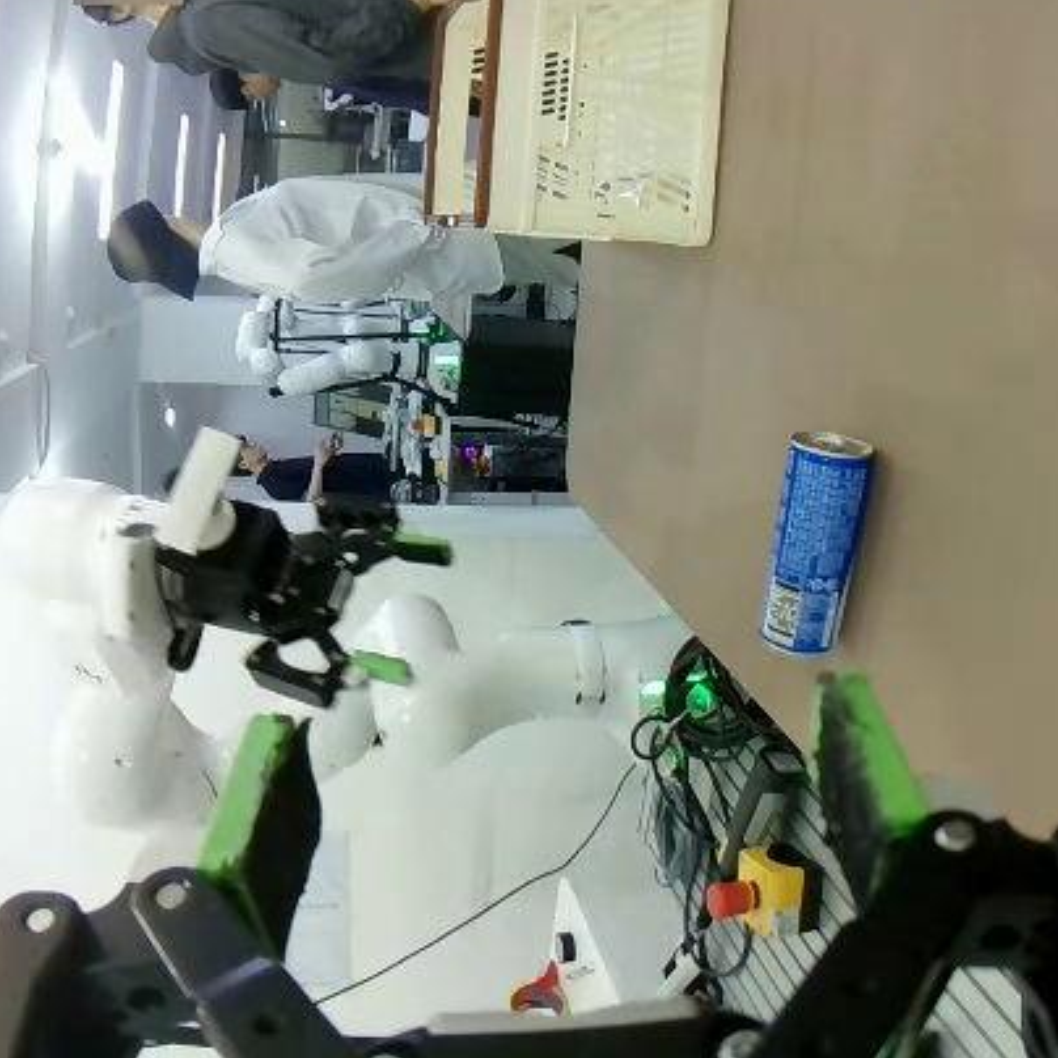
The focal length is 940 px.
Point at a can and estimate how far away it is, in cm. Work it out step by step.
Location: (815, 543)
Edge pixels: (774, 537), (857, 551)
Span in the image = sqrt((857 - 774)**2 + (551 - 537)**2) = 84 px
Physical span ~ 5.2 cm
Distance = focal length * physical span / span in the image = 940 * 5.2 / 84 = 58.2 cm
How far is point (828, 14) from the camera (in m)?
0.59
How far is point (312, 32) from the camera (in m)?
1.73
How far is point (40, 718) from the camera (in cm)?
184.2
